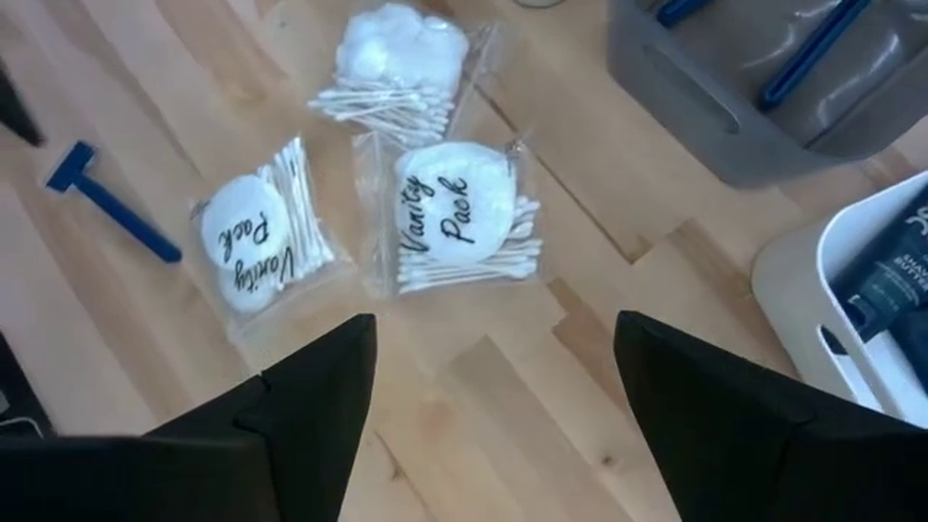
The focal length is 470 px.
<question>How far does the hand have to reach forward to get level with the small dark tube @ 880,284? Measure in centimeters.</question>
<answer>The axial distance from the jaws to the small dark tube @ 880,284 is 10.4 centimeters.</answer>
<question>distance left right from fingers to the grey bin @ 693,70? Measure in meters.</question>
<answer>The arm's lateral step to align the jaws with the grey bin @ 693,70 is 0.088 meters to the right.</answer>
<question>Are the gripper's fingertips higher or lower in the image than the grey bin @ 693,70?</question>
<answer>The gripper's fingertips are lower in the image.</answer>
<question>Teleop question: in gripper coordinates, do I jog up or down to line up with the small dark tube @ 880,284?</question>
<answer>In gripper coordinates, pointing straight at the small dark tube @ 880,284 requires the gripper to move down.</answer>
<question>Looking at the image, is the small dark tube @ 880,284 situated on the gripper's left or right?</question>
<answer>To reach the small dark tube @ 880,284, the hand has to go right.</answer>
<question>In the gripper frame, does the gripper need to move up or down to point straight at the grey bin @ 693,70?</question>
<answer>For pointing at the grey bin @ 693,70, the required vertical shift in the gripper's frame is up.</answer>
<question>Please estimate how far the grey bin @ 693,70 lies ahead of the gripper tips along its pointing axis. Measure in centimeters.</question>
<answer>In the pointing direction, the distance still to close between the jaws and the grey bin @ 693,70 is 12.0 centimeters.</answer>
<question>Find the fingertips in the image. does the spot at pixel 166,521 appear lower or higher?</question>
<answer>In the image, the spot at pixel 166,521 appears lower than the fingertips.</answer>
